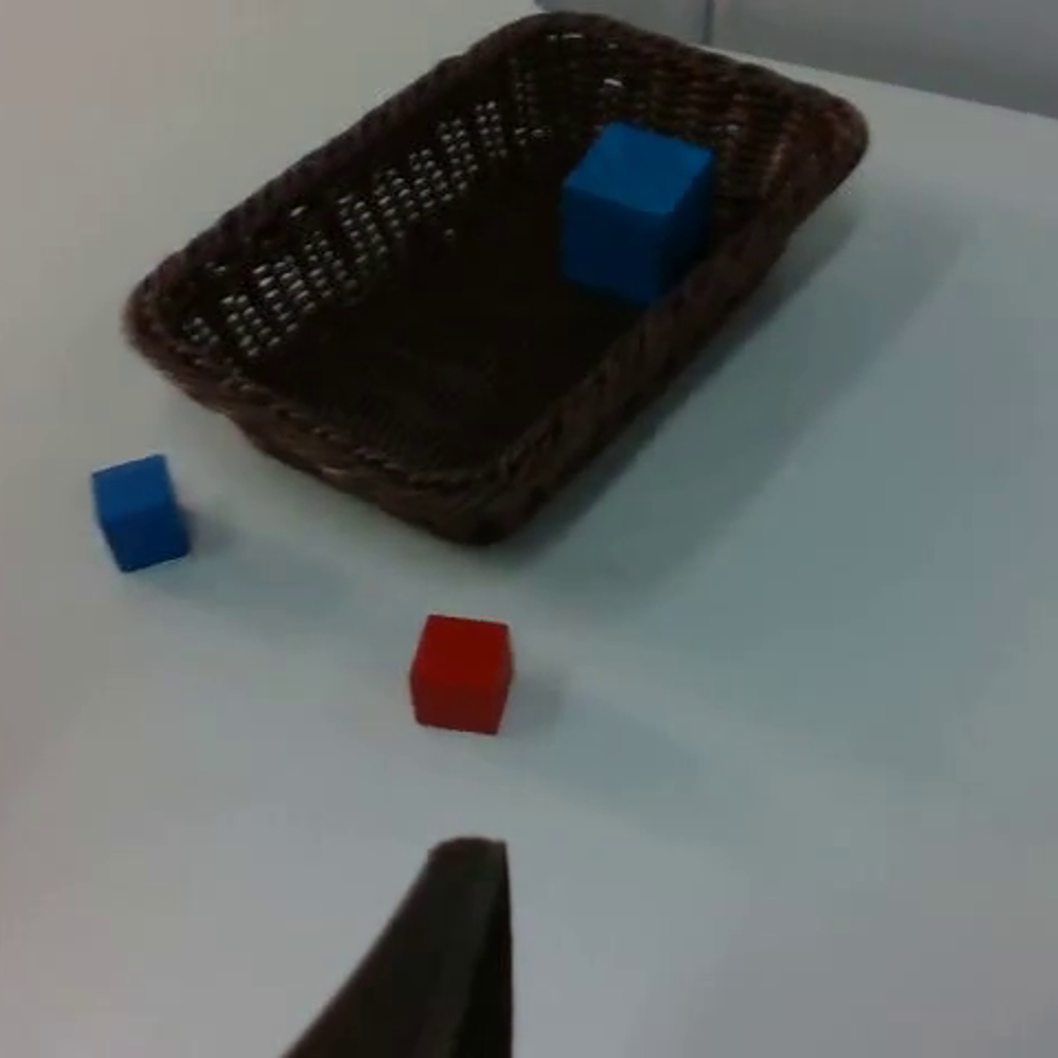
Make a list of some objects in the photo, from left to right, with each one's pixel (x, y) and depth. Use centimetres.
- blue cube: [142, 523]; 50.8 cm
- brown wicker basket: [391, 318]; 59.9 cm
- red cube: [461, 671]; 45.1 cm
- blue cube: [635, 210]; 55.9 cm

